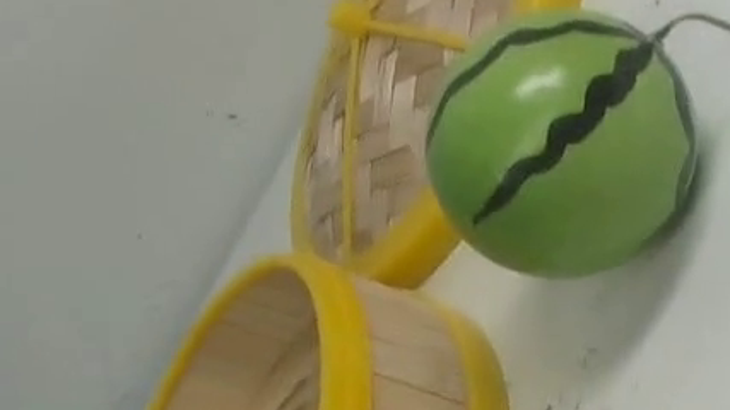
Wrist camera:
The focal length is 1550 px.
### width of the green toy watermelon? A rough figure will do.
7 centimeters

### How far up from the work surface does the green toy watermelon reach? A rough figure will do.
7 centimeters

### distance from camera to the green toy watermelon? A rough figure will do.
41 centimeters

